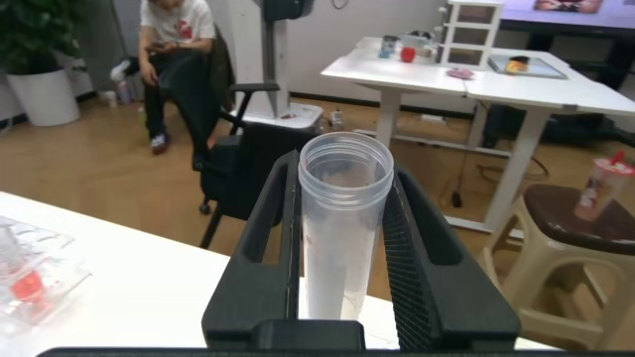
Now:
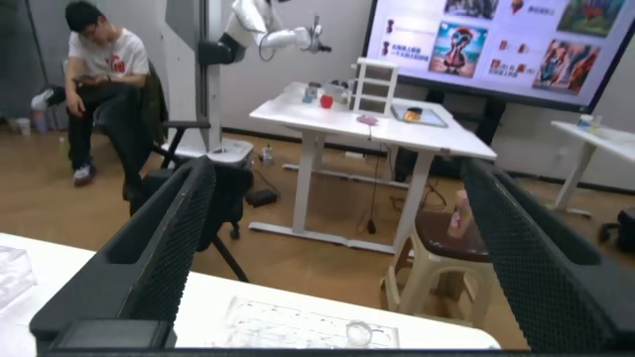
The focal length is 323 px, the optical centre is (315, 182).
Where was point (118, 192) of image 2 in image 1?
[188, 162]
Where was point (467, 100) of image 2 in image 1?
[585, 45]
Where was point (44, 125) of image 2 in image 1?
[127, 96]
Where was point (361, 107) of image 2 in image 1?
[450, 59]
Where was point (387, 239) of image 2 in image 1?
[476, 214]
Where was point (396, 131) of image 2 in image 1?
[497, 86]
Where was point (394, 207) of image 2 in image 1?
[483, 177]
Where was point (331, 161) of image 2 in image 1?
[406, 125]
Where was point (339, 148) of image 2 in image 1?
[414, 110]
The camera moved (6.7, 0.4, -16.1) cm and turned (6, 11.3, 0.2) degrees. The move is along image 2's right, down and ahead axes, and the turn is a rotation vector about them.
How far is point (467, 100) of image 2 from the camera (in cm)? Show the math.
Same point in image 1: (585, 45)
Lens distortion: small
With the camera's turn undone = (585, 45) rotated by (-6, -11.3, -0.2) degrees = (484, 97)
Shift in x = 484 - 467 = 17 px
Pixels from centre = 484 - 315 = 169 px
Depth = (focal length · move right - pixels from centre · move ahead) / shift = (323 · 6.7 - 169 · (-16.1)) / 17 = (2164.1 - (-2720.9)) / 17 = 4885 / 17 = 287.4 cm
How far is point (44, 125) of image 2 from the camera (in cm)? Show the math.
Same point in image 1: (127, 96)
Lens distortion: small
With the camera's turn undone = (127, 96) rotated by (-6, -11.3, -0.2) degrees = (35, 122)
Shift in x = 35 - 44 = -9 px, too small to triangulate
Estimated depth ≈ 279.7 cm
